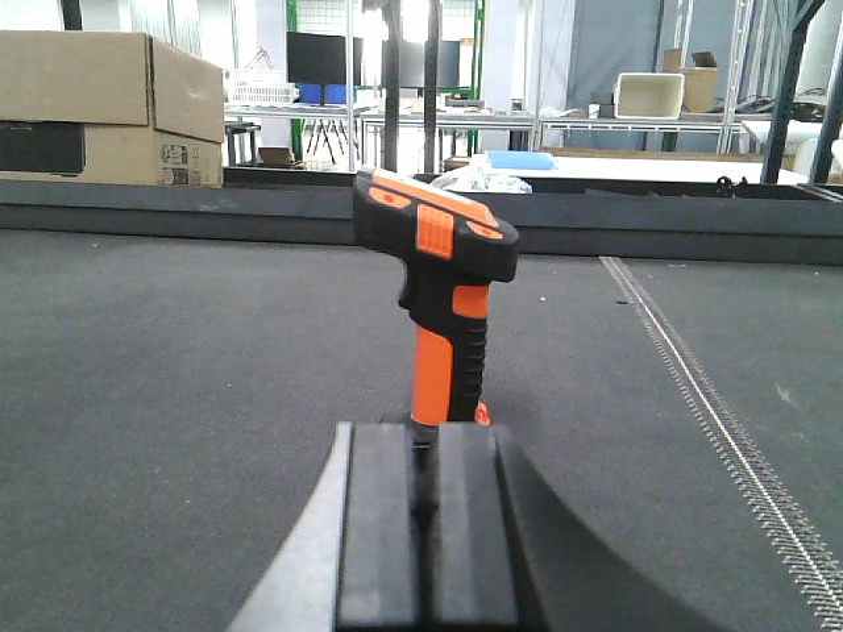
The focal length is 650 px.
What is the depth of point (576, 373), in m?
0.567
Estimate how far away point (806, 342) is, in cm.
63.8
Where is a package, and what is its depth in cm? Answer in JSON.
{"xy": [127, 112], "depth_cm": 97.2}
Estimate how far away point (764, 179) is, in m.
1.965
